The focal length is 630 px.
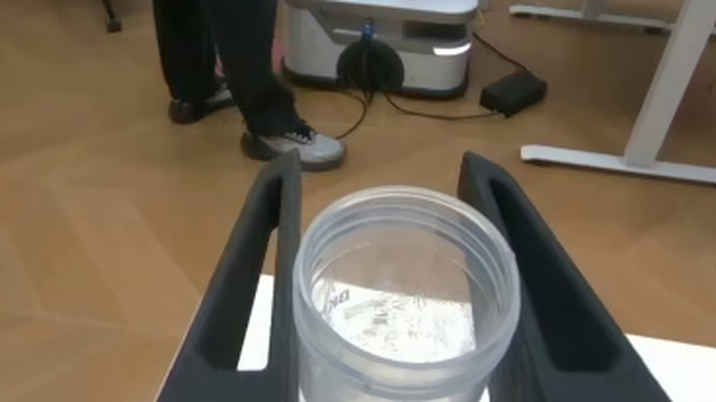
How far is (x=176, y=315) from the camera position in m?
1.26

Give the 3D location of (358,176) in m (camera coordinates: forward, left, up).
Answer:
(1.639, 0.002, 0.063)

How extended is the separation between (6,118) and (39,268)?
0.66 metres

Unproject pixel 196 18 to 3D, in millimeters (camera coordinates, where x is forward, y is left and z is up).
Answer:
(1596, 416, 468)

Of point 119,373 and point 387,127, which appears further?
point 387,127

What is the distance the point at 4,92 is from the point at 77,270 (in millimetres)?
849

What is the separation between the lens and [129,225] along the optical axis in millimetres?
1457

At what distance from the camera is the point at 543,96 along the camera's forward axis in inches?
77.88

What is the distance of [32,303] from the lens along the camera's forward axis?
1267 millimetres

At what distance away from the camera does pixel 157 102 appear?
186.6 centimetres

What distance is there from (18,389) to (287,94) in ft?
2.91

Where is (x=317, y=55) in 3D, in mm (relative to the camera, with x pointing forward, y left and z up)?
(1908, 126, 440)

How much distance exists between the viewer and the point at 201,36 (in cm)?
162.5

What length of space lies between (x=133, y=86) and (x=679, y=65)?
151.0 centimetres

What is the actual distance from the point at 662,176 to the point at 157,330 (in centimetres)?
132.8

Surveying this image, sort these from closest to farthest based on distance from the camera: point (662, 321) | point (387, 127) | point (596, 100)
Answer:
point (662, 321)
point (387, 127)
point (596, 100)

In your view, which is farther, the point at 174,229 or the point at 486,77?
the point at 486,77

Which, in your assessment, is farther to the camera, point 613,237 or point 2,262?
point 613,237

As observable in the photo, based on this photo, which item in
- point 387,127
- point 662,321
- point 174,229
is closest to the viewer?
point 662,321

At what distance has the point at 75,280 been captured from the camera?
132.0cm

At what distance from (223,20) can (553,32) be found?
1.43m

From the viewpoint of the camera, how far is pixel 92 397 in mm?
1114

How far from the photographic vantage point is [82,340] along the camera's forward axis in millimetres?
1206
